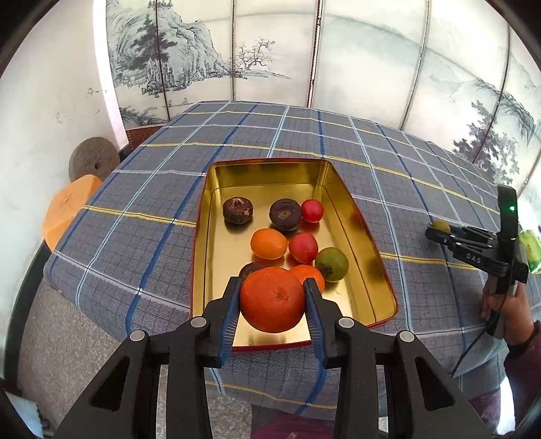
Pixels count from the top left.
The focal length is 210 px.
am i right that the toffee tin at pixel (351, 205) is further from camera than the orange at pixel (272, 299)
yes

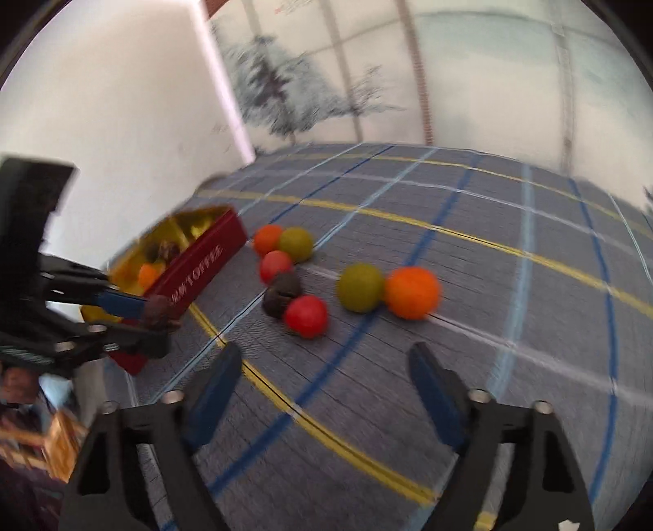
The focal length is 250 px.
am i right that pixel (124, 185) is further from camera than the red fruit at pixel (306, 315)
yes

